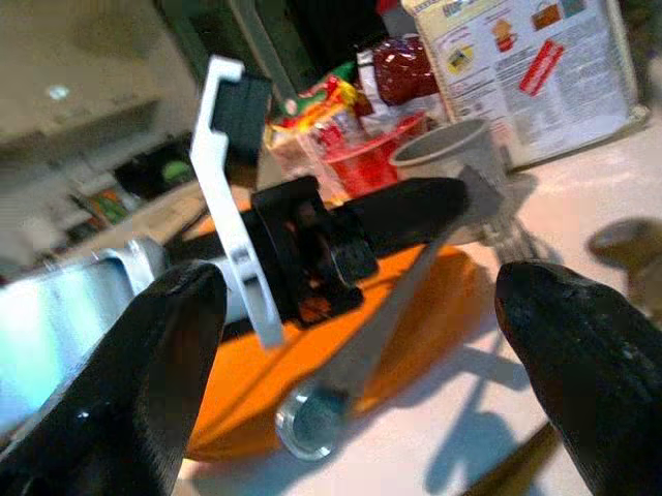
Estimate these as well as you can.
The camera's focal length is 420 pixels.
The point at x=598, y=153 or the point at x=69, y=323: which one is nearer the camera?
The point at x=69, y=323 is nearer.

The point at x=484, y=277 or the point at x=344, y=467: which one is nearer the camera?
The point at x=344, y=467 is nearer.

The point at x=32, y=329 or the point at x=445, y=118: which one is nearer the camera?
The point at x=32, y=329 is nearer.

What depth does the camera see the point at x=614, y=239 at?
Roughly 236mm from the viewpoint.

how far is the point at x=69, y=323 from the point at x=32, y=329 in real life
Estimated: 10mm.

